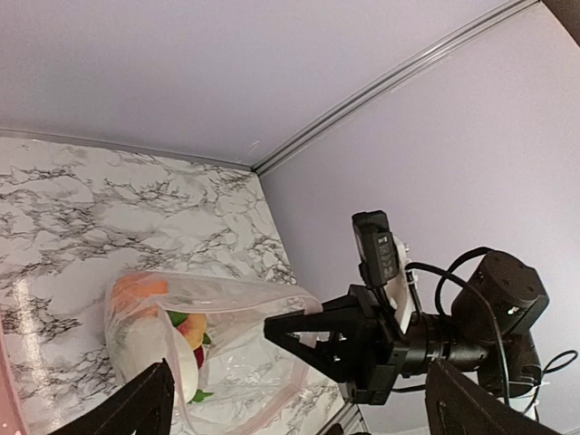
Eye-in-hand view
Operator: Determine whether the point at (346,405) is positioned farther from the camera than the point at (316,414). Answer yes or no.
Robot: Yes
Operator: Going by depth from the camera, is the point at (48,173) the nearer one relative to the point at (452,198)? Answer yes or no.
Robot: Yes
